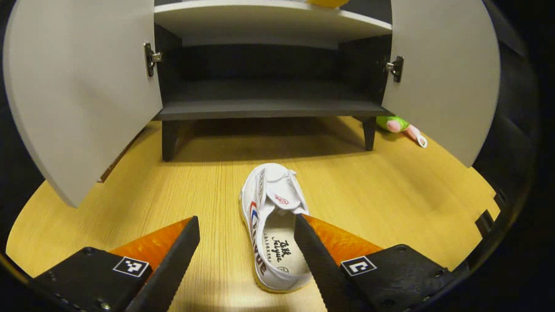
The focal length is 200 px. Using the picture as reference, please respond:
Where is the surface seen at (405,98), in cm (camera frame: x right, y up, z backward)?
(24.5, 11.1, -30.1)

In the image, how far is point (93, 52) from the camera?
100 millimetres

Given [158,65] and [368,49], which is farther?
[368,49]

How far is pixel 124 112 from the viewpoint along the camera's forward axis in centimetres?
18.3

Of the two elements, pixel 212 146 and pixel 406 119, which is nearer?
pixel 406 119

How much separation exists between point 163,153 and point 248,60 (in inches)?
15.18

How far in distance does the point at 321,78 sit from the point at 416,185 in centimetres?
47.2

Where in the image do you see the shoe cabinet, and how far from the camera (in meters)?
(264, 101), 0.350 meters

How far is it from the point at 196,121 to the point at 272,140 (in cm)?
24.3

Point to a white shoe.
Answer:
(271, 225)

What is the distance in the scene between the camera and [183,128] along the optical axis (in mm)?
492

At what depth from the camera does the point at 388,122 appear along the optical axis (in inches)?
18.94

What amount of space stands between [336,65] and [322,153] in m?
0.366

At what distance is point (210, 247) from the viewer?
0.229 m

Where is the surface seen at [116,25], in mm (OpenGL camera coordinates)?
(-177, 164, -116)

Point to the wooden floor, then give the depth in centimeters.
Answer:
(165, 189), 30.5 centimeters

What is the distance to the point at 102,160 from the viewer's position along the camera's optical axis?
14.6 cm

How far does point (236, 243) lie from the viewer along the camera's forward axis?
9.48 inches

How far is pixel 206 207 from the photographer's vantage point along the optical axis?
0.941 feet

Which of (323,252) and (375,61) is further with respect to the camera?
(375,61)
